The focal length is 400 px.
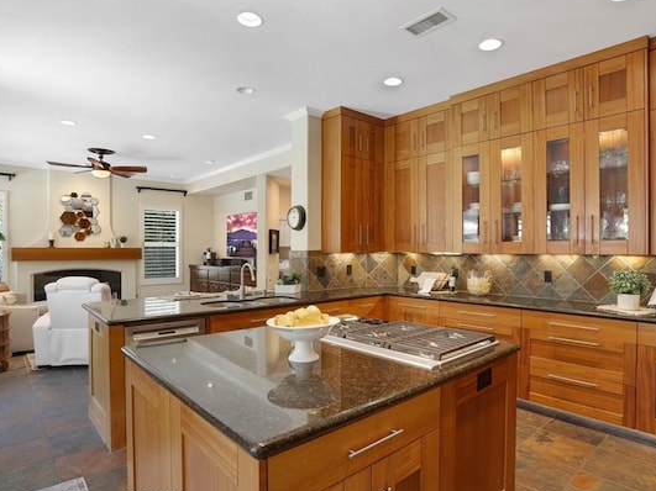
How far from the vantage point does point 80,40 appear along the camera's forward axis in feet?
9.40

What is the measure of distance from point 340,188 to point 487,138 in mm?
1543

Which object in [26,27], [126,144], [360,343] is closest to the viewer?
[360,343]

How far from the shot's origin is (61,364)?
15.3 ft

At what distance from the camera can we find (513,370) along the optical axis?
6.03 feet

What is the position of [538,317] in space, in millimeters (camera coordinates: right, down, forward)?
(1684, 579, 3094)

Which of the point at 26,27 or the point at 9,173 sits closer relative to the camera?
the point at 26,27

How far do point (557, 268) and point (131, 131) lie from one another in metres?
5.17

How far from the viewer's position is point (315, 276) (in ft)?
14.3

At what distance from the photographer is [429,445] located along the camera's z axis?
1391 millimetres

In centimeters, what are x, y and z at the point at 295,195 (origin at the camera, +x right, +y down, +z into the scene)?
(-35, -56, 446)

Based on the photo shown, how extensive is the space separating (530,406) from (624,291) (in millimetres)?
1179

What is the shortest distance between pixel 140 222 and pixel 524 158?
24.9ft

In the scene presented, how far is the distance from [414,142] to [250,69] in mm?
1960

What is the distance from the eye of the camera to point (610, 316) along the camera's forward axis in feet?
8.90

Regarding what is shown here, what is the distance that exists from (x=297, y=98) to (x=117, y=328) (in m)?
2.60

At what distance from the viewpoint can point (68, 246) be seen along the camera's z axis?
7.73 metres

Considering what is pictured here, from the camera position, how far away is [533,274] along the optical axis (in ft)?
12.2

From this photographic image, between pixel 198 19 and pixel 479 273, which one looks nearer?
pixel 198 19

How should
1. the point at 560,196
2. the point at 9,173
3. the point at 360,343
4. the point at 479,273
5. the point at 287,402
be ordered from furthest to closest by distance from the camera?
the point at 9,173
the point at 479,273
the point at 560,196
the point at 360,343
the point at 287,402

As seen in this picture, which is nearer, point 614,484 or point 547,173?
point 614,484

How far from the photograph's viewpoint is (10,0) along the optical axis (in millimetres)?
2442

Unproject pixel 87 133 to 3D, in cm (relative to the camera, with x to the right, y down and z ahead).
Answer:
(-310, -144, 530)
